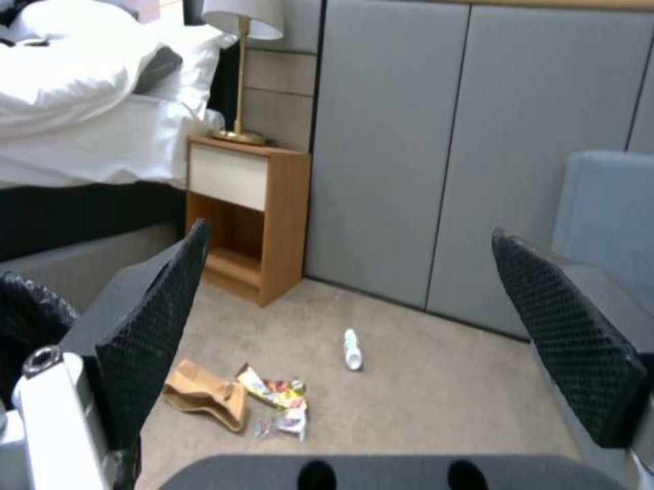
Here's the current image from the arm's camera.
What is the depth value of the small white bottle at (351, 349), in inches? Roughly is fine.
Roughly 38 inches.
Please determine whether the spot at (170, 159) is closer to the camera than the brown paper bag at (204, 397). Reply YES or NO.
NO.
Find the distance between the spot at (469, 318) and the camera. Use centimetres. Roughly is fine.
Roughly 133 centimetres.
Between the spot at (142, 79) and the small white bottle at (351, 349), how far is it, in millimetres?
Roughly 957 millimetres.
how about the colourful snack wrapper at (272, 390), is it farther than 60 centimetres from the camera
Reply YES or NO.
YES.
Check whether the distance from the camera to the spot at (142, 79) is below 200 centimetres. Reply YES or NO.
YES.
